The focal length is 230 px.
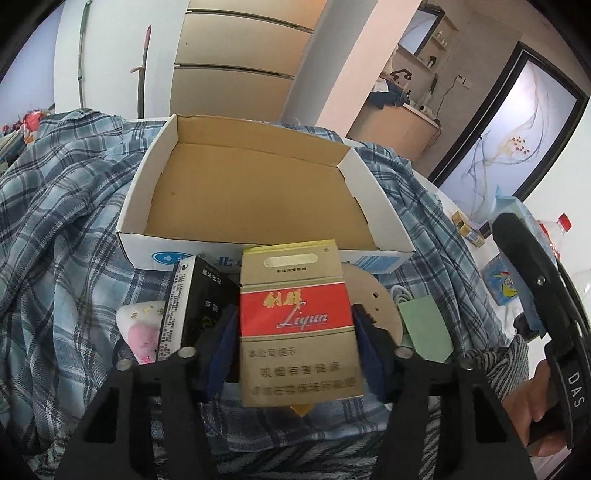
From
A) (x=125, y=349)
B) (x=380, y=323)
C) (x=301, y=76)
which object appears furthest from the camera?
(x=301, y=76)

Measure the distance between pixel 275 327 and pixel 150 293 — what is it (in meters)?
0.095

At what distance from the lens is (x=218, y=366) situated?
0.076 m

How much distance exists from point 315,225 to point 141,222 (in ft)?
0.523

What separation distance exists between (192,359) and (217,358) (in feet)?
0.034

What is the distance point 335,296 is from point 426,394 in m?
0.066

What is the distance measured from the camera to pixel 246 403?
0.085 metres

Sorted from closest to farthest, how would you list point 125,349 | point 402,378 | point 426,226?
point 402,378 → point 125,349 → point 426,226

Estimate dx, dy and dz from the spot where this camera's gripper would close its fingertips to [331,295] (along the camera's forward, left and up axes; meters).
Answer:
(-0.019, -0.018, 0.012)

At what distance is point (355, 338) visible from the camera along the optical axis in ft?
0.324

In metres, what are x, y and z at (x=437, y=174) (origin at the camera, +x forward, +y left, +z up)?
(1.673, -1.277, 0.675)

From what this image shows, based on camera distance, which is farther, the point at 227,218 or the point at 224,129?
the point at 224,129

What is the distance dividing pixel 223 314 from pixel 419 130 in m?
1.788

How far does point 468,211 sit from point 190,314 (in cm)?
208.2

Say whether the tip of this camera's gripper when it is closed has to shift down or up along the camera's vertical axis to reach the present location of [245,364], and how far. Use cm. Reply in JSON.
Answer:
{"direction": "down", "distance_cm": 1.9}

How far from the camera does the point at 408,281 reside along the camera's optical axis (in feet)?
0.751

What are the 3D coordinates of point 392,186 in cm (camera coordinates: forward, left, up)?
(32.7, -15.3, 9.9)

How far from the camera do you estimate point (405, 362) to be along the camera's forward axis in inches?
2.78

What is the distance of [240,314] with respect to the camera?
0.110 meters

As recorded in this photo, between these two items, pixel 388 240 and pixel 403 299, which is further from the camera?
pixel 388 240

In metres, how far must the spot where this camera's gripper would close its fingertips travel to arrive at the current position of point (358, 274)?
0.064

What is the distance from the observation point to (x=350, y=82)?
0.942 m

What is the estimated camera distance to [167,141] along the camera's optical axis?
189 millimetres

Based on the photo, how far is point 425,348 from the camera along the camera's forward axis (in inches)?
6.30

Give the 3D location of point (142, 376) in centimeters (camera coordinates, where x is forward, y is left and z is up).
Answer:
(6.1, 5.8, -4.8)

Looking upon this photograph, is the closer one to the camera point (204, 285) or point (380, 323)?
point (204, 285)

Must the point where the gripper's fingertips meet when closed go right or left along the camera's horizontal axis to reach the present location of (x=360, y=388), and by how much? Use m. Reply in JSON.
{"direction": "right", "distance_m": 0.030}
